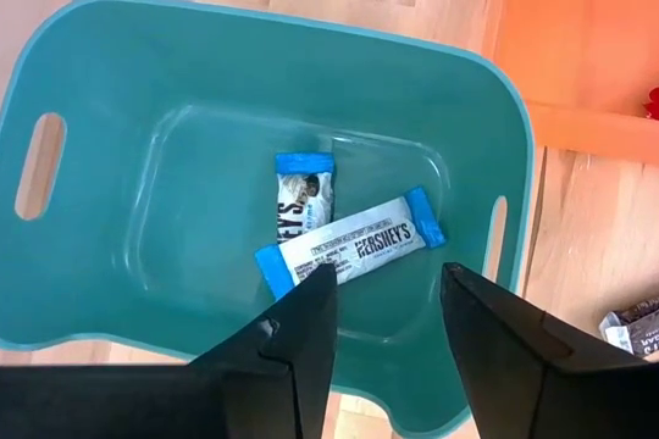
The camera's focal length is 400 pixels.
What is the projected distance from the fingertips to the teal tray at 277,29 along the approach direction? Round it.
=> 3 inches.
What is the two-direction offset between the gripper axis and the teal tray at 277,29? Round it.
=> Left by 2 inches, up by 3 inches.
